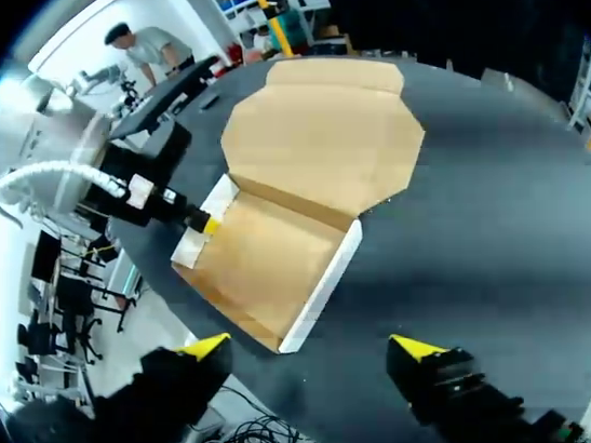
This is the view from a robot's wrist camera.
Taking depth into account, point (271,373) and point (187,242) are 21.1 cm apart.
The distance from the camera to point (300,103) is 25.5 cm.
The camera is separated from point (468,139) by 25.3 cm.
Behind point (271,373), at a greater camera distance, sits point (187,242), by 9.7 cm.
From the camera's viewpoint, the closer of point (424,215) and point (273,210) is point (424,215).
